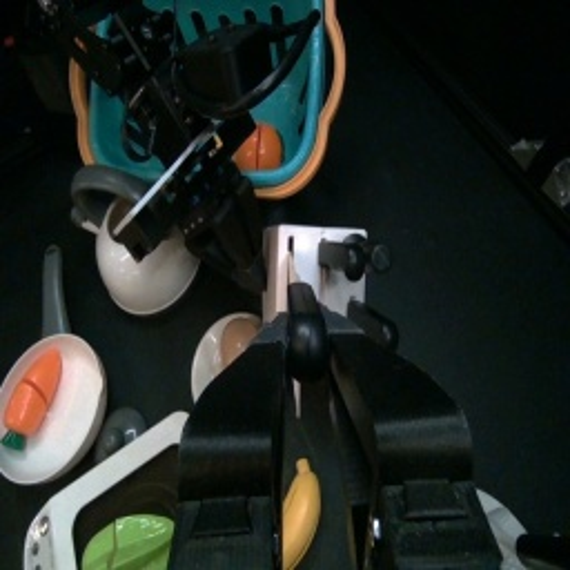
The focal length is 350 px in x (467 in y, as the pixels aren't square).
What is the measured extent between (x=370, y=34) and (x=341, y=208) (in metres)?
0.26

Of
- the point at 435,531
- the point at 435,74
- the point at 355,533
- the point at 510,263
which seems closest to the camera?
the point at 435,531

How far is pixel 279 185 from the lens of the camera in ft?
1.03

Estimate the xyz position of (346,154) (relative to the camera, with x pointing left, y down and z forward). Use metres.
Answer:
(-0.079, -0.128, 0.465)

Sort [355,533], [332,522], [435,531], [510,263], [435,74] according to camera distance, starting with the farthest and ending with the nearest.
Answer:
[435,74]
[510,263]
[332,522]
[355,533]
[435,531]

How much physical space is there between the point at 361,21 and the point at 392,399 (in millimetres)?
591

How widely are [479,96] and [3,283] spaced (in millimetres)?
636

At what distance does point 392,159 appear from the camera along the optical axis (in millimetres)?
455

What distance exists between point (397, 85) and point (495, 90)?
130mm

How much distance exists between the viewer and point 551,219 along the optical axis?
39.9 cm

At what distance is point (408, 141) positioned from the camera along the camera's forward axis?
0.46 meters

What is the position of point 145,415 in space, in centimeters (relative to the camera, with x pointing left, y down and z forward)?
(15.0, 10.5, 36.9)

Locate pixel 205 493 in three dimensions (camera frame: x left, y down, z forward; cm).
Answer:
(1.7, 3.2, 7.1)

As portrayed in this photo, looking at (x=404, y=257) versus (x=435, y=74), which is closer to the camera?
(x=404, y=257)

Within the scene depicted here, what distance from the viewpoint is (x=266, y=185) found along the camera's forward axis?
1.028 feet

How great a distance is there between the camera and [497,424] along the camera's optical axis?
1.094 feet

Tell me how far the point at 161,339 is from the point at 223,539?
0.35 m

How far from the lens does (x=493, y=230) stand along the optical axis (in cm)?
40.6

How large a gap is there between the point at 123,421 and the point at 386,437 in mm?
354

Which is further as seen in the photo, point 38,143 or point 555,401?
point 38,143

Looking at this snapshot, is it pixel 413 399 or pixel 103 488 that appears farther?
pixel 103 488

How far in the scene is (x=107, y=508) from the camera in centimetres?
31.6

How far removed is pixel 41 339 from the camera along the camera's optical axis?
0.39m
